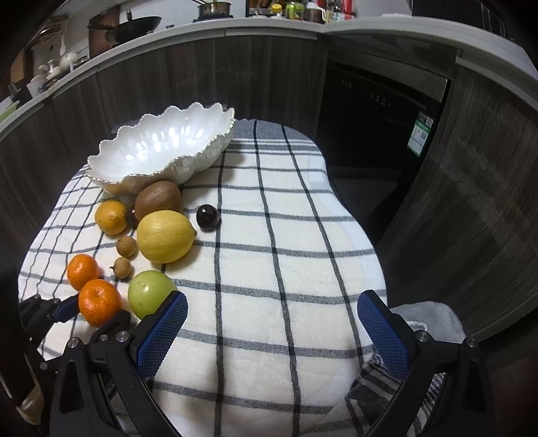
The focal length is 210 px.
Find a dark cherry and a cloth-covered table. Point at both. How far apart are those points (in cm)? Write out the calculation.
Dark cherry: at (207, 217), depth ≈ 22.4 cm
Cloth-covered table: at (286, 235), depth ≈ 23.3 cm
Difference across the image ≈ 9.0 cm
Depth difference = 23.3 − 22.4 = 0.9 cm
Distance = √(difference across the image² + depth difference²) = √(9.0² + 0.9²) = 9.0 cm
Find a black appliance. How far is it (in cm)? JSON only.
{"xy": [380, 111], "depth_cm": 39.3}
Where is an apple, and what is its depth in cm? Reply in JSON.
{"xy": [150, 293], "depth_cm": 13.6}
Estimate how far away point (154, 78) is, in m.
0.56
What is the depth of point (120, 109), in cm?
61.6
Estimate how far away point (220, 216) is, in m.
0.25
